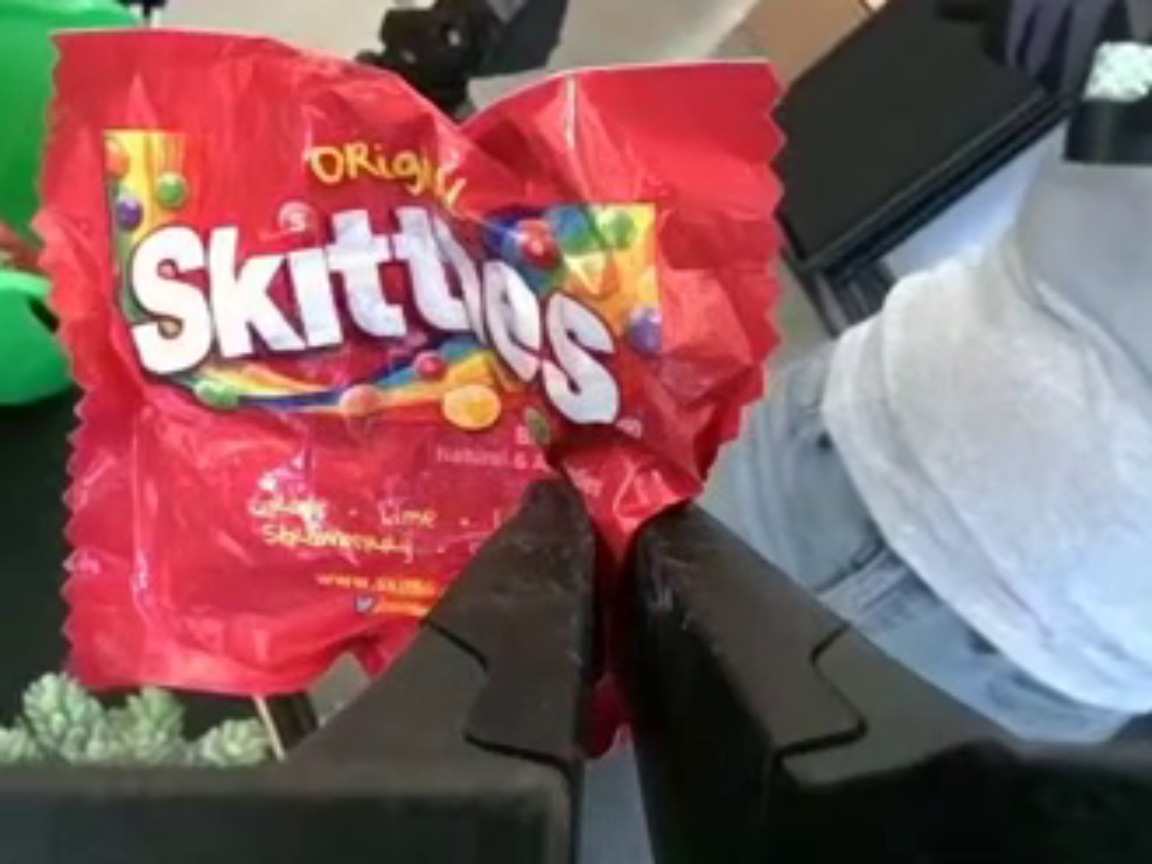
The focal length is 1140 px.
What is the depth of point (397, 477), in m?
0.118
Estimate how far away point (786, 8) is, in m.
3.585
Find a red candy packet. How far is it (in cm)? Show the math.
Pixel: (404, 306)
Edge pixels: (71, 358), (760, 378)
Span in the image = √((760 - 71)² + (378 - 358)²) = 689 px
Physical span ≈ 7.3 cm
Depth = focal length · physical span / span in the image = 1140 · 7.3 / 689 = 12.1 cm
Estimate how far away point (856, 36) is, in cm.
297.3
